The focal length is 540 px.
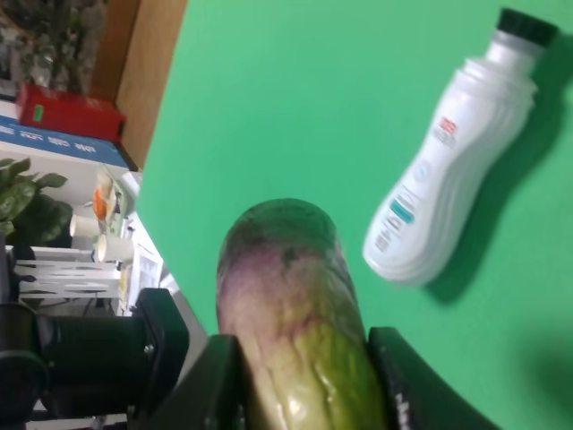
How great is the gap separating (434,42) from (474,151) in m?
0.102

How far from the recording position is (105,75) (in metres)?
3.074

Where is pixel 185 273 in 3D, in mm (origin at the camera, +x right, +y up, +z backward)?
(-105, -58, -577)

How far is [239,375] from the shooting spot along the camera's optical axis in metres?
0.105

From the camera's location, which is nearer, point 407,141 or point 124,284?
point 407,141

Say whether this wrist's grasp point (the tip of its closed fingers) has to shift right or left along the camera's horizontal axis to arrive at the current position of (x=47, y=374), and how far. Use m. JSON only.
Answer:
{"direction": "left", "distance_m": 0.199}

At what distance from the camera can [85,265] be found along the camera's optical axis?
1.445 metres

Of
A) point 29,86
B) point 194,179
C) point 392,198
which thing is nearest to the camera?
point 392,198

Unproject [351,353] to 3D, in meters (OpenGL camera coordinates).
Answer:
(0.012, -0.024, -0.099)

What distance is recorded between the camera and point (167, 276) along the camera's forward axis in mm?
1165

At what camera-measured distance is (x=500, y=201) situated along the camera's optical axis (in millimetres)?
277

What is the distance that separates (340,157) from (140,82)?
2.595 meters

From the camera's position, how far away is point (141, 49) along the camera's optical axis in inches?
111.66

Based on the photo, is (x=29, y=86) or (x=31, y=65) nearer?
(x=29, y=86)

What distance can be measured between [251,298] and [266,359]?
1.6 centimetres

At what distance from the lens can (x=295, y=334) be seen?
0.101m

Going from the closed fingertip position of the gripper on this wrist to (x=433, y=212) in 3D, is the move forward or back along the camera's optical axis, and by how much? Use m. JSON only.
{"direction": "forward", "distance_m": 0.149}

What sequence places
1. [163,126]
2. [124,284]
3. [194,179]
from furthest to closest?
[124,284]
[163,126]
[194,179]

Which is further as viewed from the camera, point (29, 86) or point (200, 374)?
point (29, 86)

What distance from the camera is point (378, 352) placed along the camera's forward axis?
107mm

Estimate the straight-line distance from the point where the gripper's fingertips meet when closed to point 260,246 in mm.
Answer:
27

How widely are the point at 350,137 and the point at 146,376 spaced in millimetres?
288

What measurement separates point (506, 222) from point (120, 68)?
312.3 cm

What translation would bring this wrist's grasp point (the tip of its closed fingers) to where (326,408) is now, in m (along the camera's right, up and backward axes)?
(0.002, 0.000, 0.030)

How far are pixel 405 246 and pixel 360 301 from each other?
3.23 inches

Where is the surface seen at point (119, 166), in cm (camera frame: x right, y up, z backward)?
(-78.1, 25.3, -257.1)

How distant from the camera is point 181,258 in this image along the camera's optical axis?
1.941ft
